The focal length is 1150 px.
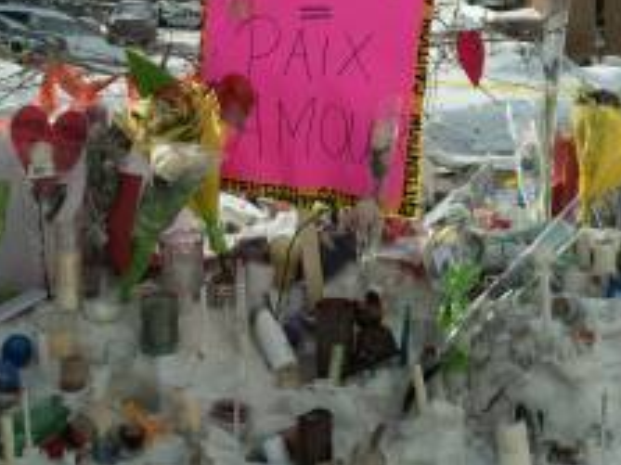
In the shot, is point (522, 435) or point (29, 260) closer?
point (522, 435)

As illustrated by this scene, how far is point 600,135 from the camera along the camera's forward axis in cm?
369

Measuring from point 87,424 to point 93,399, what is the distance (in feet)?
0.33

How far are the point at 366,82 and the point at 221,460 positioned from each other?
3.89 feet

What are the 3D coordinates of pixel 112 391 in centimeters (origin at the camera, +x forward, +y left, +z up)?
(333, 53, -43)

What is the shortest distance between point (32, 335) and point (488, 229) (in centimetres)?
142

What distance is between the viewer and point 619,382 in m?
3.26

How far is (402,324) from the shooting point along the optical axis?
11.0 ft

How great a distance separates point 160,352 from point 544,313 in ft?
3.64

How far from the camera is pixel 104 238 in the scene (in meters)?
3.50

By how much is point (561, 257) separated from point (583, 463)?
762 millimetres

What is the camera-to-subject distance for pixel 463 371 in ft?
10.9

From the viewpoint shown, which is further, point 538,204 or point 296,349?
point 538,204

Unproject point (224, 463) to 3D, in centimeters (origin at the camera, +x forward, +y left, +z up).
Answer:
(317, 22, -60)

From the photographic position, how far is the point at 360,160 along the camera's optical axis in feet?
11.7

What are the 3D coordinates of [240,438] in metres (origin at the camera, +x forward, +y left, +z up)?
(3.24, 0.18, -0.55)

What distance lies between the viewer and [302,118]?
3.60 metres

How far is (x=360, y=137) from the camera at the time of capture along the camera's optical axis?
11.7ft

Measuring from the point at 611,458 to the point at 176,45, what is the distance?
221 centimetres

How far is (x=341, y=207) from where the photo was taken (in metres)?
3.59
